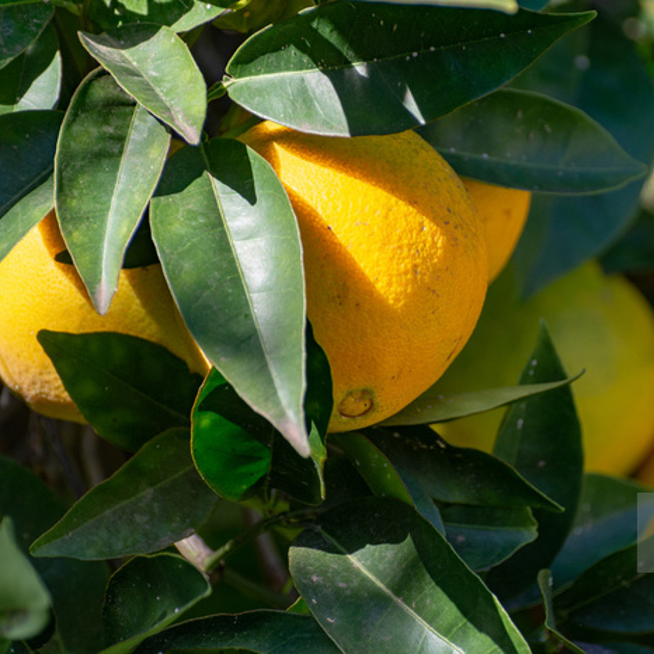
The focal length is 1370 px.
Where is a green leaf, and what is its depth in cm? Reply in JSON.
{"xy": [237, 274], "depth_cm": 34.6}
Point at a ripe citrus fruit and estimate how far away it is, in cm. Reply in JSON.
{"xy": [379, 260], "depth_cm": 37.3}
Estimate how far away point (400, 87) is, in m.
0.38
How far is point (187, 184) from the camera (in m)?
0.37
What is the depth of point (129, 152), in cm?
36.8
